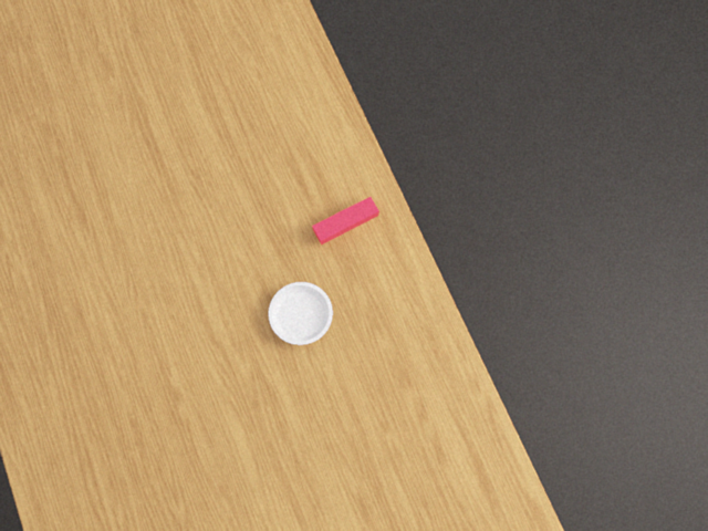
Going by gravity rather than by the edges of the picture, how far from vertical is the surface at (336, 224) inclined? around 89°
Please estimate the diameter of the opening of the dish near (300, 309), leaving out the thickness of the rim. around 77 millimeters
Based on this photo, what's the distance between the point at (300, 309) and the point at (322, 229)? around 114 millimeters
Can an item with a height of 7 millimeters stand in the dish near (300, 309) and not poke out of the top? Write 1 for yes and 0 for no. 1
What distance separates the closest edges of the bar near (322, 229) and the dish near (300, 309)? around 61 millimeters
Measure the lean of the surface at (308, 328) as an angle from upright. around 90°
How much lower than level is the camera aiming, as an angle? around 74°
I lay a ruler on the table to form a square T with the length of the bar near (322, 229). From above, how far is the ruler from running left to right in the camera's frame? around 61°
